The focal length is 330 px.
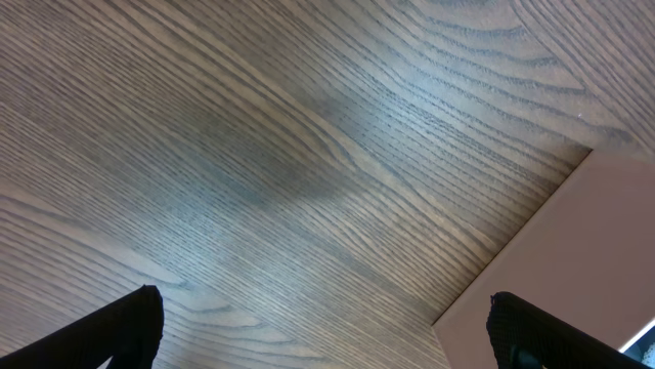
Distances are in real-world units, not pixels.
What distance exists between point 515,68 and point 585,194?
0.098m

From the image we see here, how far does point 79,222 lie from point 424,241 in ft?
0.828

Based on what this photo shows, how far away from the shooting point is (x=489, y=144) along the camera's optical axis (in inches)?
9.12

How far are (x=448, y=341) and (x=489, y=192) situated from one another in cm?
11.9

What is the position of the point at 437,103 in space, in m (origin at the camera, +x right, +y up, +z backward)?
(0.072, 0.055, -0.221)

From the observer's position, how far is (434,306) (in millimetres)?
274

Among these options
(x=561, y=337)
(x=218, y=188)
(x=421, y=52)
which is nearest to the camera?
(x=561, y=337)

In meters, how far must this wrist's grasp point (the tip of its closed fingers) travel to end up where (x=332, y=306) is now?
0.185

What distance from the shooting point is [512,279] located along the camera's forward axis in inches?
9.26

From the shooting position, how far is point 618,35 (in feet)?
0.699

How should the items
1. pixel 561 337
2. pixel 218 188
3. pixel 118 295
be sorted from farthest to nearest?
pixel 118 295 > pixel 218 188 > pixel 561 337

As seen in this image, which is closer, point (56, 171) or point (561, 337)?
point (561, 337)

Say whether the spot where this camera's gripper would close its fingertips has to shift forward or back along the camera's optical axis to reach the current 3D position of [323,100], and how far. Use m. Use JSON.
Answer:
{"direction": "forward", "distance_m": 0.121}

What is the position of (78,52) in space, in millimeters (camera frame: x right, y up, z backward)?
(-153, 81, -201)

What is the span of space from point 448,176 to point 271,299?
0.542 feet

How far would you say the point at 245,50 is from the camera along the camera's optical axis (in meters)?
0.205

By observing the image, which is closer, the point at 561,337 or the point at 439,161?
the point at 561,337

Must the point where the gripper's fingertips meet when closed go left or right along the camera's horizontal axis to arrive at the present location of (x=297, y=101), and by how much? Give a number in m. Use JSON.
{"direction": "left", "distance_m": 0.020}

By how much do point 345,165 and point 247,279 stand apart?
117mm

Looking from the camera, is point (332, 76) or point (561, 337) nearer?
point (561, 337)

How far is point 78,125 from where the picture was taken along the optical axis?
21.4 centimetres

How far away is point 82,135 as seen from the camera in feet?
0.709

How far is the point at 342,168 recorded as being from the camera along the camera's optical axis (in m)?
0.232

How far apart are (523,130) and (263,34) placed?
0.609 feet

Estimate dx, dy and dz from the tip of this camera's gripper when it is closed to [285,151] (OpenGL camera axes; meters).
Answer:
(-0.029, 0.057, -0.131)

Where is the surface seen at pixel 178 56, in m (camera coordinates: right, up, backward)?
(-0.093, 0.079, -0.204)

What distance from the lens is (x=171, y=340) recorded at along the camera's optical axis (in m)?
0.272
